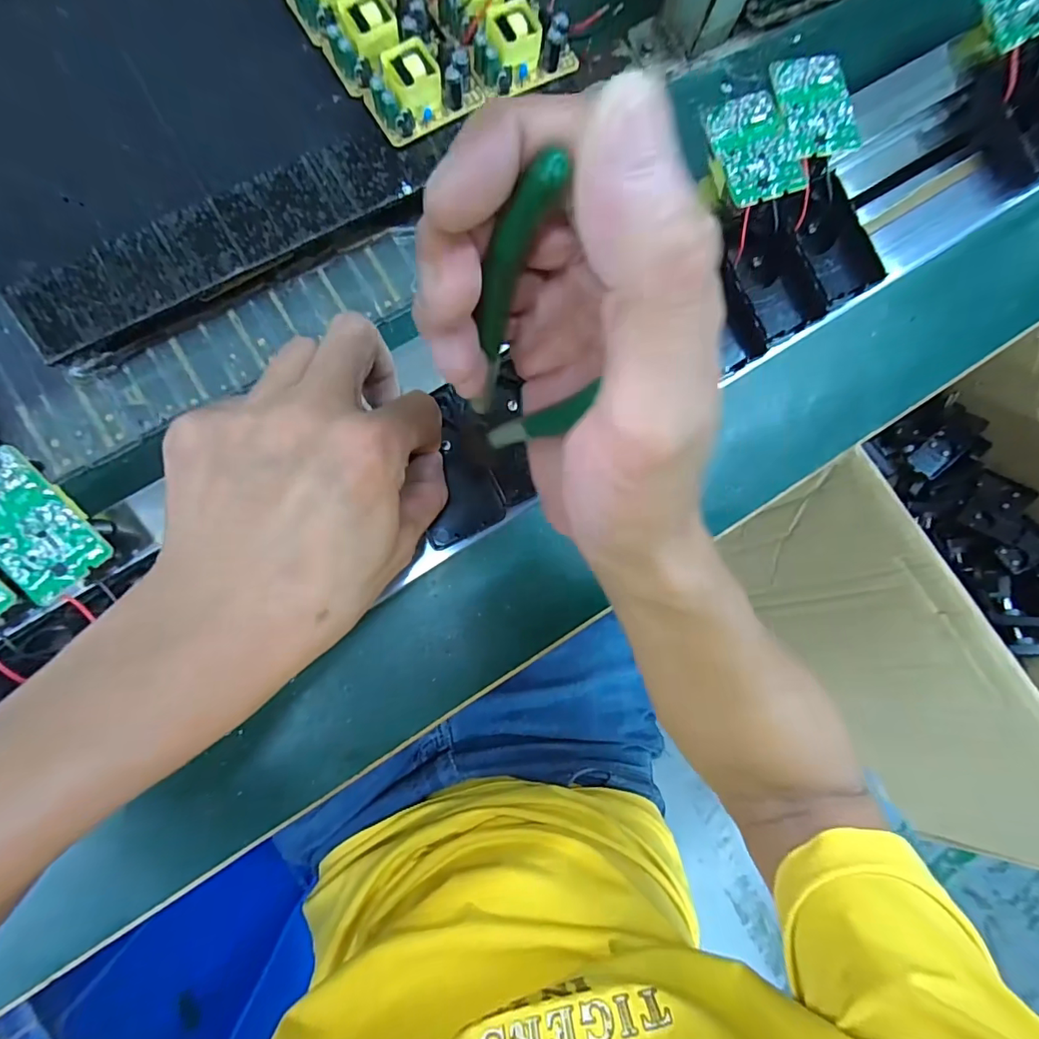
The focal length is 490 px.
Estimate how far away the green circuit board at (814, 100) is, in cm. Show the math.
Endpoints: (802, 57), (827, 157)
Physical span ≈ 5.5 cm
Apparent span = √((827 − 802)² + (157 − 57)²) = 103 px
Distance = focal length × physical span ÷ apparent span = 490 × 5.5 ÷ 103 = 26.2 cm
